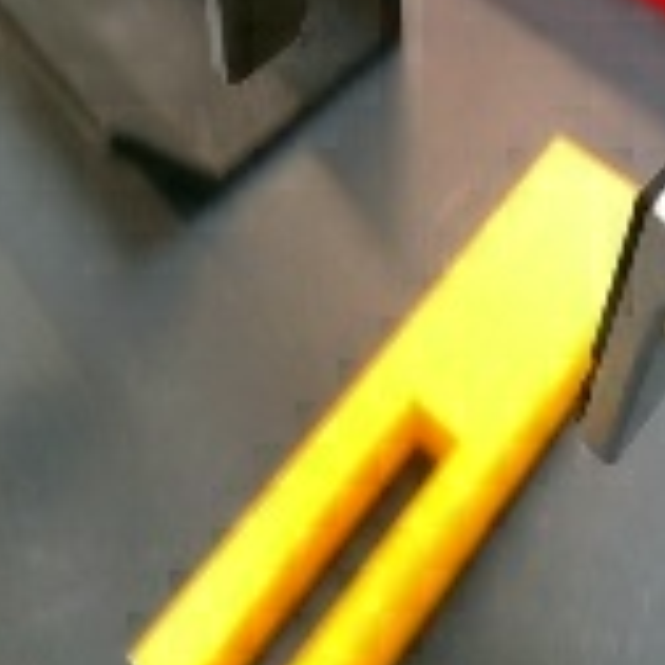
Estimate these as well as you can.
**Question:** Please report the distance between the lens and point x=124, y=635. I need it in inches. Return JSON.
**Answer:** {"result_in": 7.4}

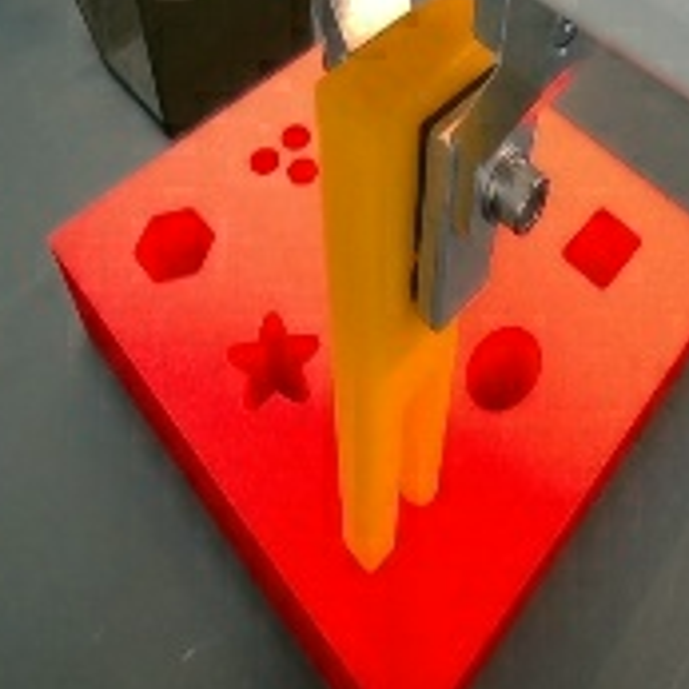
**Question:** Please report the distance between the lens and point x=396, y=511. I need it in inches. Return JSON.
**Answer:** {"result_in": 8.1}

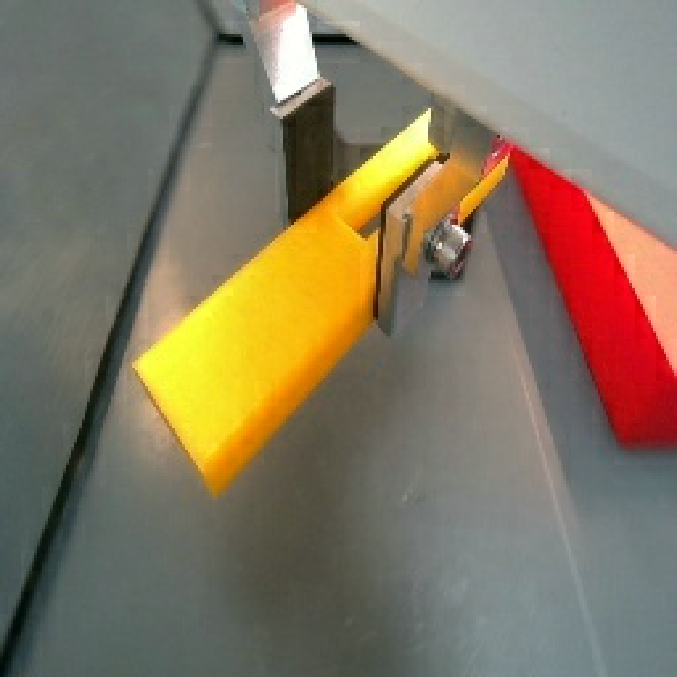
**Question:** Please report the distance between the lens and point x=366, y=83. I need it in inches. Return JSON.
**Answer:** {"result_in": 16.6}

